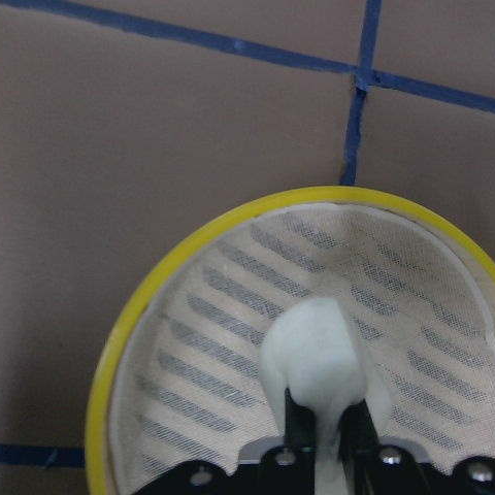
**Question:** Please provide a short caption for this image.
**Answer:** A gripper holds a soft white object over a round, striped item with a yellow edge.

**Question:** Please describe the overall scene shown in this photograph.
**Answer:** A gripper at the bottom of the view holds a soft white object above a round, pale item with grey diagonal stripes and a yellow rim. Beneath it is a brownish-grey tiled surface with blue lines between the tiles.

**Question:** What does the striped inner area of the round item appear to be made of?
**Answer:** Woven fabric

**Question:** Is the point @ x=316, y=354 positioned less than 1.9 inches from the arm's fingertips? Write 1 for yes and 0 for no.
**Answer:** 1

